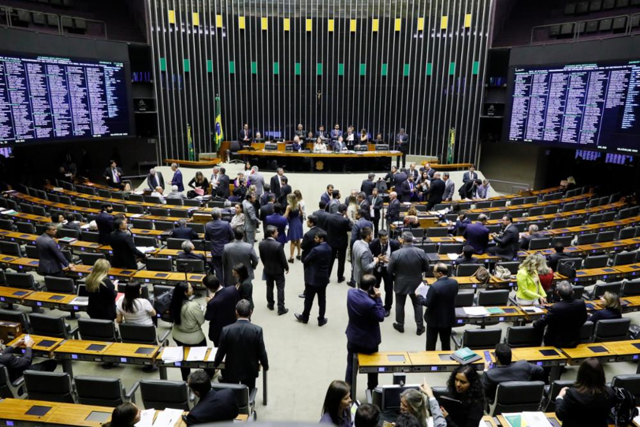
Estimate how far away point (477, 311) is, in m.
5.84
